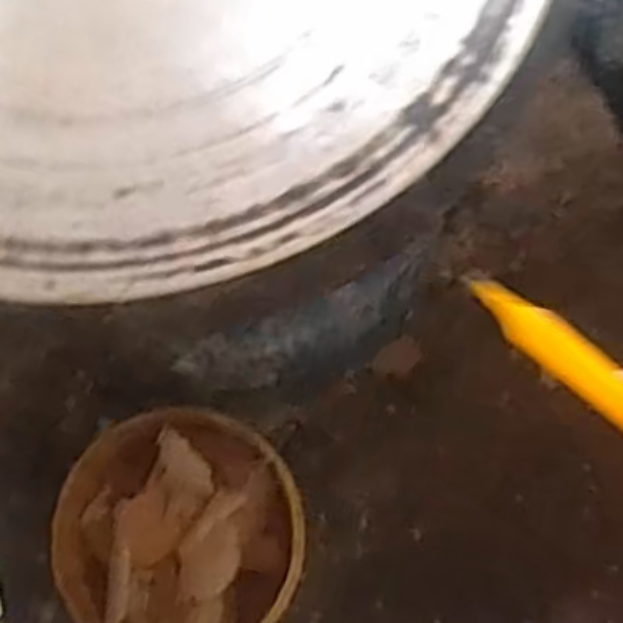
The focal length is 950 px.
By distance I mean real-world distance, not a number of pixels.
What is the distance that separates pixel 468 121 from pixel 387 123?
0.052 meters

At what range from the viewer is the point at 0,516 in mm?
1266

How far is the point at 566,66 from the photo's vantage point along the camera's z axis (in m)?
1.151

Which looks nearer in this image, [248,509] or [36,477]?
[248,509]

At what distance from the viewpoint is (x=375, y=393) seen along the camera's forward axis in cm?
124.6

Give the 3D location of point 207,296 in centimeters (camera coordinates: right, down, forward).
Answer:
(-6.5, -1.0, 59.5)

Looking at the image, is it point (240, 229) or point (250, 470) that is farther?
point (250, 470)

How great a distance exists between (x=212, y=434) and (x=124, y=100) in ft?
1.832

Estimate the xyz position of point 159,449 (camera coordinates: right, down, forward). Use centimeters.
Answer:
(-17.0, 15.2, 107.6)

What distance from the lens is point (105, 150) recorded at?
1.952ft

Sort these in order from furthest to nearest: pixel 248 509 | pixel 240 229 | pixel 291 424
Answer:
1. pixel 291 424
2. pixel 248 509
3. pixel 240 229

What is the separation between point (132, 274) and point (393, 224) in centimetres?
16.7

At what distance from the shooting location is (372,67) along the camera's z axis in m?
0.603

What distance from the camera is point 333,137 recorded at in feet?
1.950

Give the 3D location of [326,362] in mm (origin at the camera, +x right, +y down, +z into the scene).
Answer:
(20, 65, 1232)

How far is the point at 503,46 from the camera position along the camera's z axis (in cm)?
61.2

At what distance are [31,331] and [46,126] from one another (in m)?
0.740

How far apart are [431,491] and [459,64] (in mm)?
744

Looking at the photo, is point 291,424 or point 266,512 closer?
point 266,512

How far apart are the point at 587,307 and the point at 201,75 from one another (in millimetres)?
878

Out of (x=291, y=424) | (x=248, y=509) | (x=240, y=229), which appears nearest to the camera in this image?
(x=240, y=229)

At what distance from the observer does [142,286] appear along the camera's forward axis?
1.916 feet

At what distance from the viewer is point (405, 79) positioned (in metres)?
0.601
